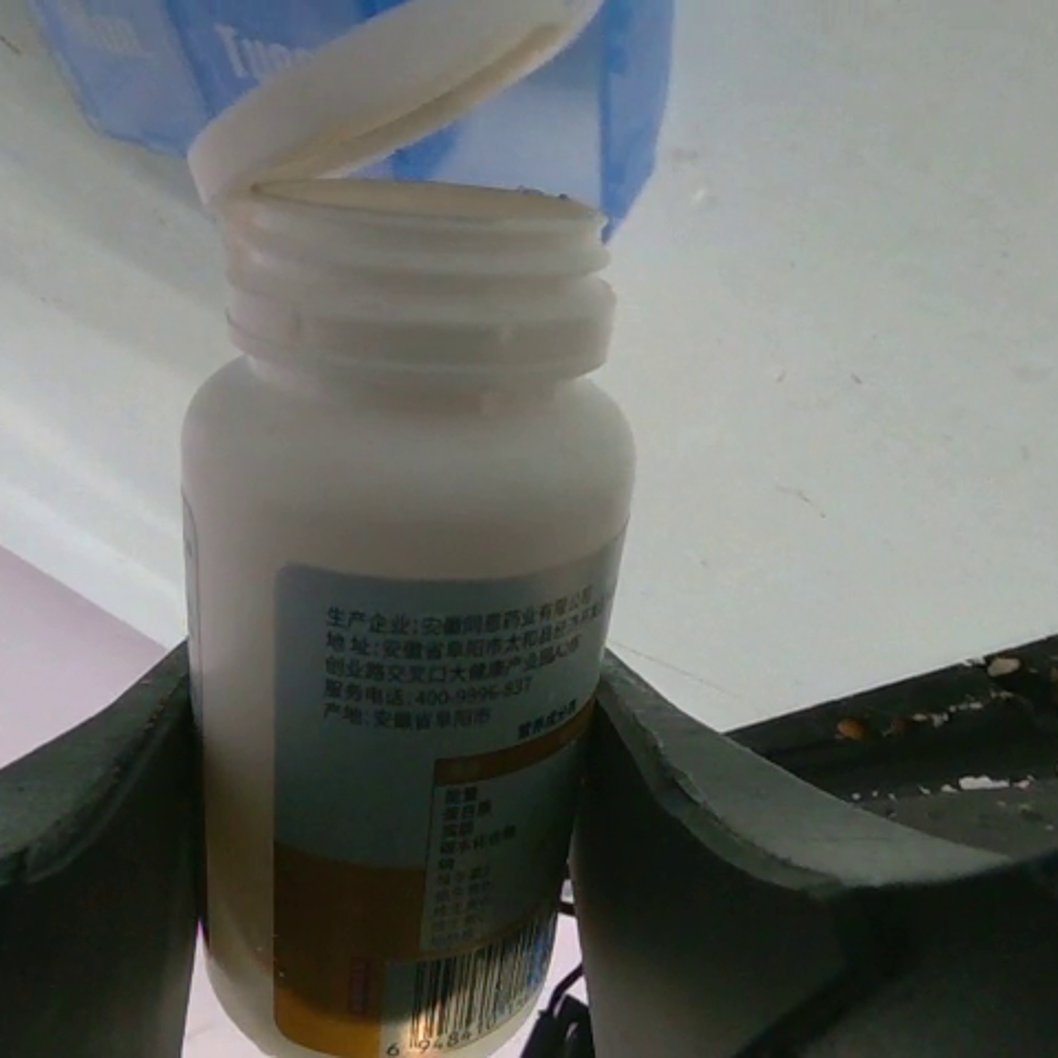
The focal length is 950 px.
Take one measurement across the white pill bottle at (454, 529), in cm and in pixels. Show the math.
Actual span ≈ 4.5 cm
Opposite edges: (186, 529), (622, 529)
Apparent span = 622 − 186 = 436 px
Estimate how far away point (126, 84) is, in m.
0.13
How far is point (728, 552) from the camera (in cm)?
19.7
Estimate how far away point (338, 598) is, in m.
0.09
